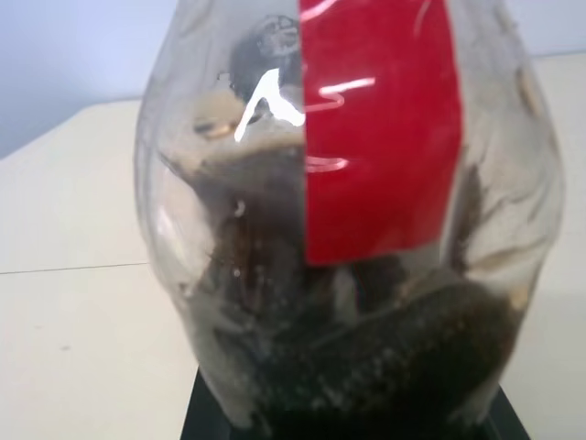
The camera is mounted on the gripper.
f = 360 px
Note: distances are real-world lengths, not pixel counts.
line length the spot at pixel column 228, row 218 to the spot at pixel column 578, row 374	0.144 m
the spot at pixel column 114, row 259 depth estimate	0.228 m
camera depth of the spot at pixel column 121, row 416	0.143 m
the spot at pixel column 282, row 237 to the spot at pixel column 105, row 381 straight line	0.107 m
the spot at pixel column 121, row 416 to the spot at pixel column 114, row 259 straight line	0.111 m
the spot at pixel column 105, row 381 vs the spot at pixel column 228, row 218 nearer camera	The spot at pixel column 228, row 218
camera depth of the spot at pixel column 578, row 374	0.134 m
